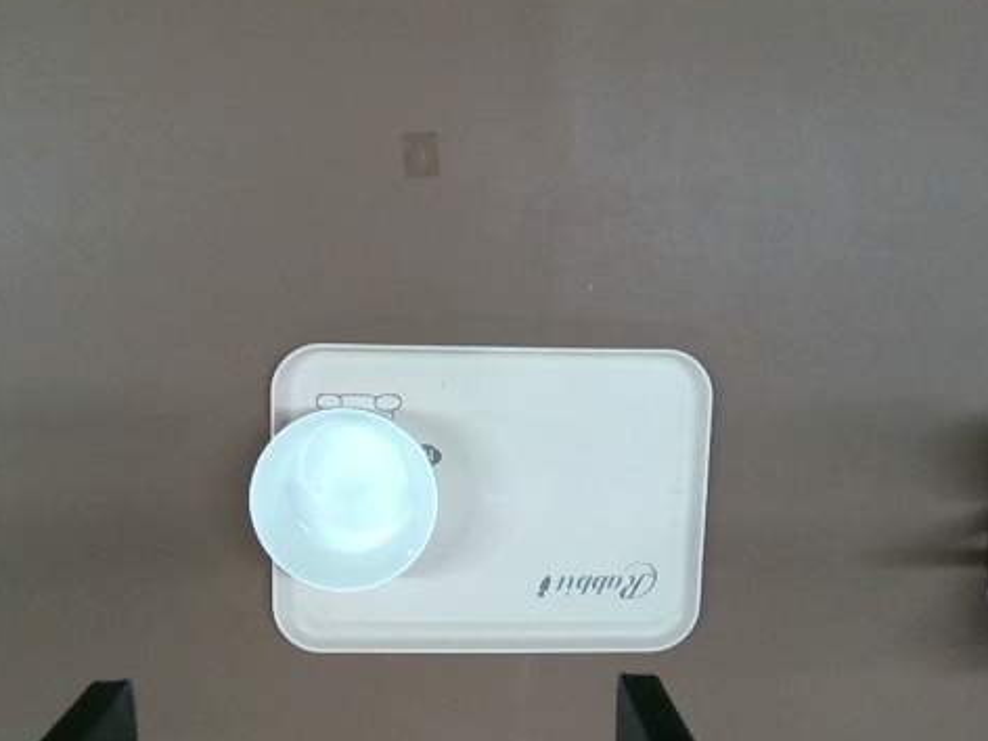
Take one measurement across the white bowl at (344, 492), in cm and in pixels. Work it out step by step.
Real size ≈ 11.9 cm
Edges: (250, 499), (436, 499)
Size in the image = 436 - 250 = 186 px
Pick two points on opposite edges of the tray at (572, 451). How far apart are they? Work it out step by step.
Real size ≈ 22.0 cm
Edges: (490, 348), (490, 652)
Size in the image = 652 - 348 = 304 px
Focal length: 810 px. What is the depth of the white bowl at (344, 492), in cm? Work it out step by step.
Distance from the camera = focal length × real size / size in the image = 810 × 11.9 / 186 = 51.8 cm
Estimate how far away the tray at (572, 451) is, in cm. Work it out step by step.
Distance from the camera = focal length × real size / size in the image = 810 × 22.0 / 304 = 58.6 cm
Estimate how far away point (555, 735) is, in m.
0.599
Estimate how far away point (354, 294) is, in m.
0.556
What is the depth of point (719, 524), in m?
0.585
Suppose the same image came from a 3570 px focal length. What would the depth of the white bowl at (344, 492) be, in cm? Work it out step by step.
Distance from the camera = focal length × real size / size in the image = 3570 × 11.9 / 186 = 228.4 cm
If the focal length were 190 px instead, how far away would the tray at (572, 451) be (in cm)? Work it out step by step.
Distance from the camera = focal length × real size / size in the image = 190 × 22.0 / 304 = 13.8 cm
